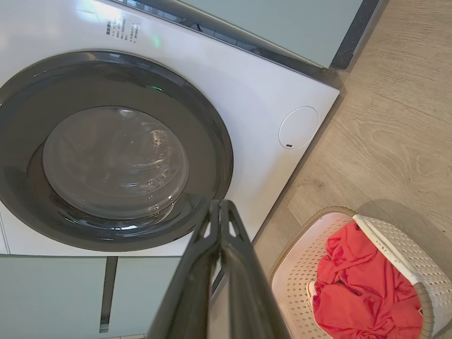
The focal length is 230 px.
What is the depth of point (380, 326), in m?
0.37
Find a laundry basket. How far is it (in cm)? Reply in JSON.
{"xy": [295, 267], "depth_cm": 50.9}
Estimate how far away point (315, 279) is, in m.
0.52
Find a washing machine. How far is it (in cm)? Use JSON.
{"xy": [113, 120], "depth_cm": 46.8}
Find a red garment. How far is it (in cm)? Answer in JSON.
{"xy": [366, 300], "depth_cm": 38.8}
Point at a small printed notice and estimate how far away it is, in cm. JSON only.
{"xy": [123, 27], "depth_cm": 38.5}
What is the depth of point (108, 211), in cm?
58.4
